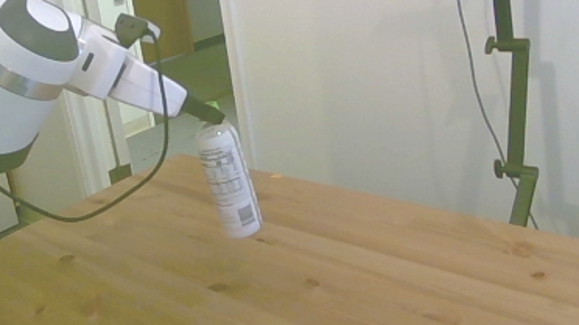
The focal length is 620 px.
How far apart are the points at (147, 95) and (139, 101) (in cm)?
1.1
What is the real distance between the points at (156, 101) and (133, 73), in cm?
4.1
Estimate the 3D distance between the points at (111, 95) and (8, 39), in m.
0.139
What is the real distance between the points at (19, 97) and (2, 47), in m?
0.051
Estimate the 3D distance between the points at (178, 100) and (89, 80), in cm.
10.0
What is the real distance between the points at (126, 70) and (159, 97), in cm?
4.6
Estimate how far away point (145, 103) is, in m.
0.683
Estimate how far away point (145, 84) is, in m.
0.680
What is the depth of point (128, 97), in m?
0.677
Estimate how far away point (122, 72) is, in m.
0.681
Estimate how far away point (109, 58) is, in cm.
66.7
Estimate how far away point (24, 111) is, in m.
0.601
